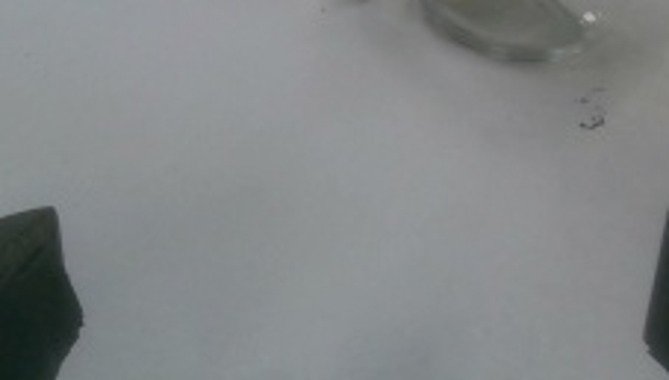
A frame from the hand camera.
is the camera less than 25 cm away from pixel 428,354
Return a boolean.
True
is the camera less than 9 cm away from pixel 178,86
Return a boolean.
False
is the camera less than 40 cm away from pixel 490,225
Return a boolean.
True
is the camera less than 44 cm away from pixel 349,166
Return a boolean.
True
